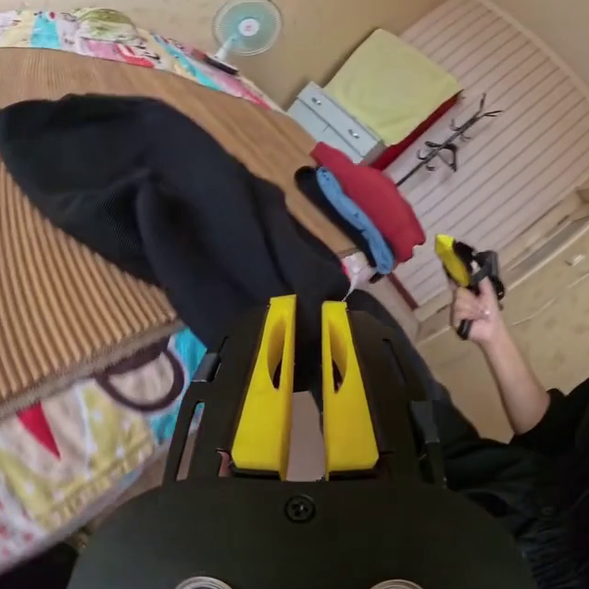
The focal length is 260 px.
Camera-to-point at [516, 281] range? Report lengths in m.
1.33 metres
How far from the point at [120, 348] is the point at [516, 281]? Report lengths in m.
1.96 metres
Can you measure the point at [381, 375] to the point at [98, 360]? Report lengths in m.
0.19 metres
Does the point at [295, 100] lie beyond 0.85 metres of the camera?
Yes
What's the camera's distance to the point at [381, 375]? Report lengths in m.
0.08 metres
